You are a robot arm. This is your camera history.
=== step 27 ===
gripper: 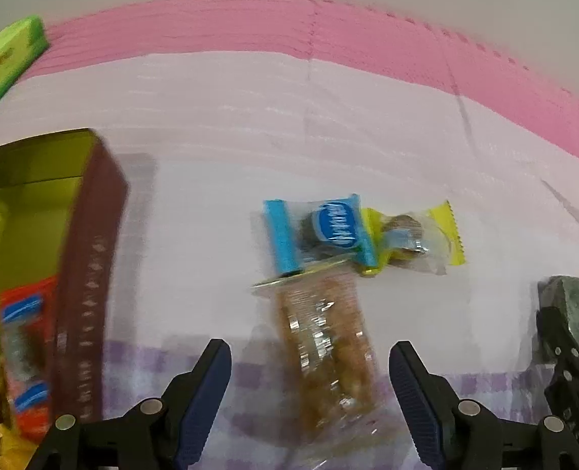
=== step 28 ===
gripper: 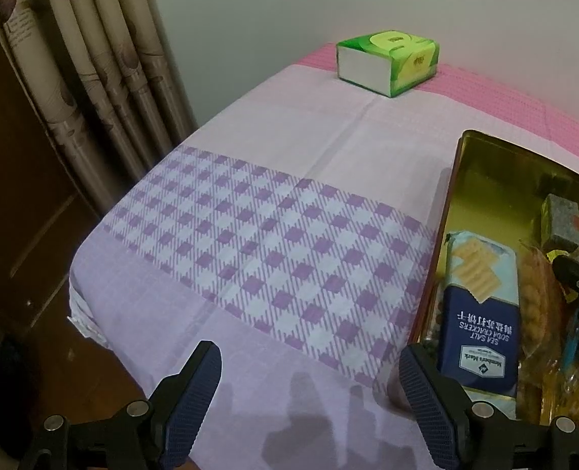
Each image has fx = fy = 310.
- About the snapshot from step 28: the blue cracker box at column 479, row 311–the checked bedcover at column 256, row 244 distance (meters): 0.167
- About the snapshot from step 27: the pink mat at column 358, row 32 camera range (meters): 0.273
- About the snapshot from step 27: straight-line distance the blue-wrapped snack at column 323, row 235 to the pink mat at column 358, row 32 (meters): 0.253
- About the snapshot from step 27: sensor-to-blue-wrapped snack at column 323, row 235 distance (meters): 0.149
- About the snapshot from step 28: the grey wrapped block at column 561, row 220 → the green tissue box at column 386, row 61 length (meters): 0.271
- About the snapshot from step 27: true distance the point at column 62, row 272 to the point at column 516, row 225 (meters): 0.285
